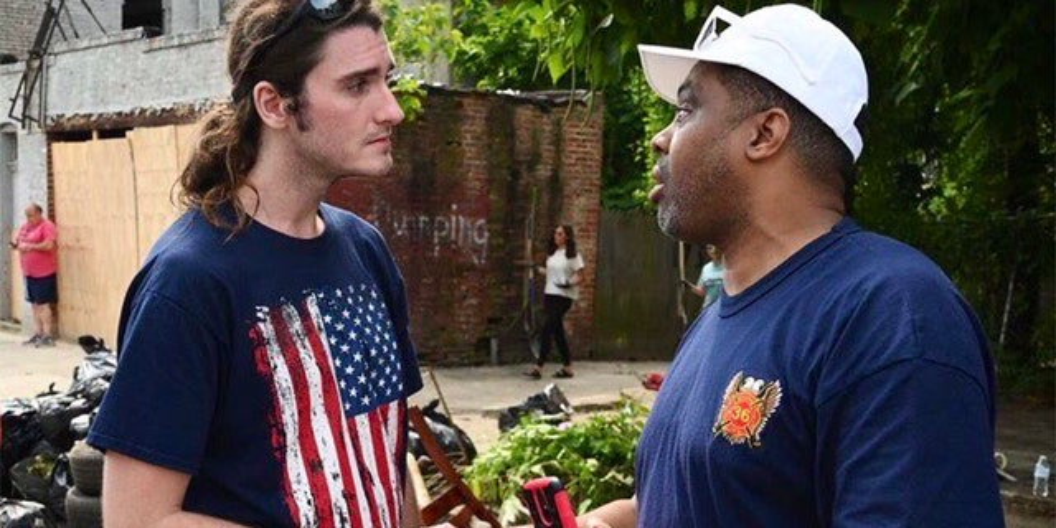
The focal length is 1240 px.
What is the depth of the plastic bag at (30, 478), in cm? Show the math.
Edges: (43, 453), (43, 503)
Real size ≈ 26.8 cm
Apparent size = 503 - 453 = 50 px
Depth = focal length · real size / apparent size = 1240 · 26.8 / 50 = 664.6 cm
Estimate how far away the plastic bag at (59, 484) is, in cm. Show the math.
Edges: (64, 452), (56, 520)
Real size ≈ 35.5 cm
Apparent size = √((64 - 56)² + (520 - 452)²) = 68 px
Depth = focal length · real size / apparent size = 1240 · 35.5 / 68 = 647.4 cm
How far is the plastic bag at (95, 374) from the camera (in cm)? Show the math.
Edges: (73, 371), (115, 370)
Real size ≈ 25.4 cm
Apparent size = √((115 - 73)² + (371 - 370)²) = 42 px
Depth = focal length · real size / apparent size = 1240 · 25.4 / 42 = 749.9 cm
